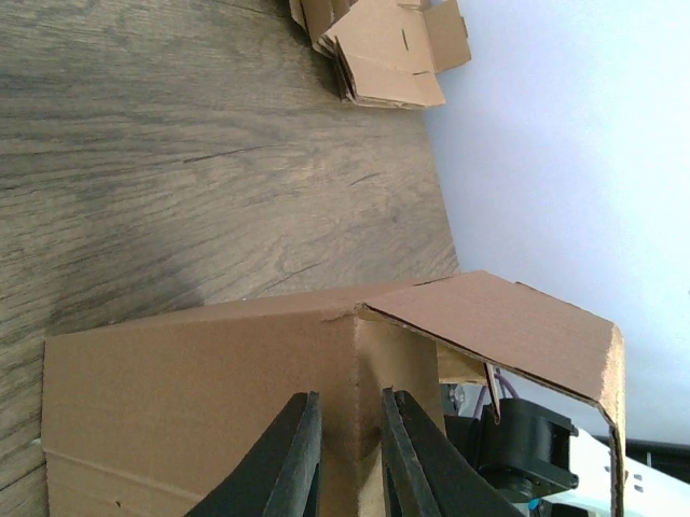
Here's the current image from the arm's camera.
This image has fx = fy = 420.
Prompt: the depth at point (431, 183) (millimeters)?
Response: About 608 millimeters

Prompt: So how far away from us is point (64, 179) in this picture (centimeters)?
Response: About 21.4 centimeters

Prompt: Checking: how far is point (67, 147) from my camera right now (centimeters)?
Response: About 21.7 centimeters

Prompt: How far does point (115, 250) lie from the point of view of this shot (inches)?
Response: About 9.1 inches

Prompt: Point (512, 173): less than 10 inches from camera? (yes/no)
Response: No

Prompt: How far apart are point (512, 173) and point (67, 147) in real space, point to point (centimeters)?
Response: About 56.6 centimeters

